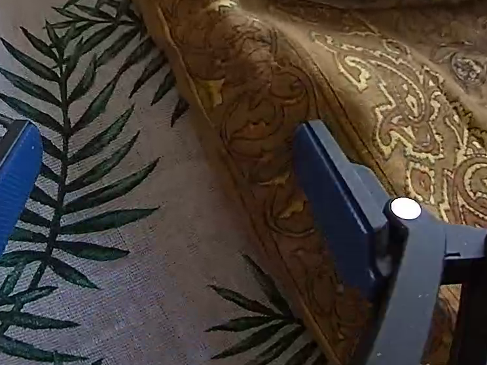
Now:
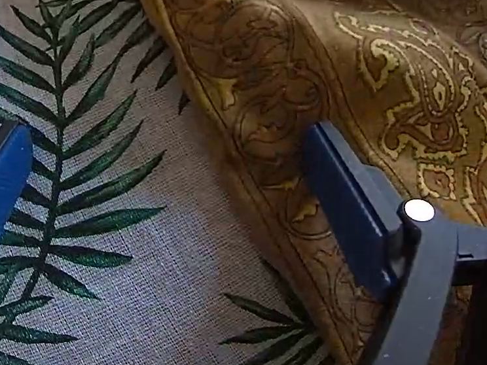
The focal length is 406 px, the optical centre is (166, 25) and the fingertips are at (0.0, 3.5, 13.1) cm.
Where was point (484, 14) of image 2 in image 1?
[458, 36]
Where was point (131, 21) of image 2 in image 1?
[130, 42]
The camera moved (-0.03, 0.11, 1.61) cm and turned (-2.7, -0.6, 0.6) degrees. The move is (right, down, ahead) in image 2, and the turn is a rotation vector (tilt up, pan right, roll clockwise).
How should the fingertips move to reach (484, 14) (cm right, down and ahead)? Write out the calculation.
Same point in image 1: (458, 36)
Lens distortion: too large to triangulate
Estimated depth ≈ 13.8 cm
Right of the camera ≈ 14.0 cm
Down from the camera ≈ -0.5 cm
From the fingertips = (right, down, depth) − fingertips = (14.0, -0.5, 13.8) − (0.0, 3.5, 13.1) = (14.0, -4.0, 0.7) cm
Between the fingers? no
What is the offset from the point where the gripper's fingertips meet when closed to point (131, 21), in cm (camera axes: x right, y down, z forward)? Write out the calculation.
Same point in image 1: (130, 42)
Lens distortion: small
Corrected for the turn = (130, 42) rotated by (2.7, 0.6, -0.6) degrees = (134, 23)
Disparity in x = 134 − 131 = 3 px, too small to triangulate
Estimated depth ≈ 14.7 cm
Right of the camera = (x − centre x) × depth ÷ focal length = (131 − 166) × 14.7 ÷ 406 = -1.3 cm
Down from the camera = (y − centre y) × depth ÷ focal length = (21 − 25) × 14.7 ÷ 406 = -0.1 cm
From the fingertips = (right, down, depth) − fingertips = (-1.3, -0.1, 14.7) − (0.0, 3.5, 13.1) = (-1.3, -3.6, 1.6) cm
Between the fingers? no
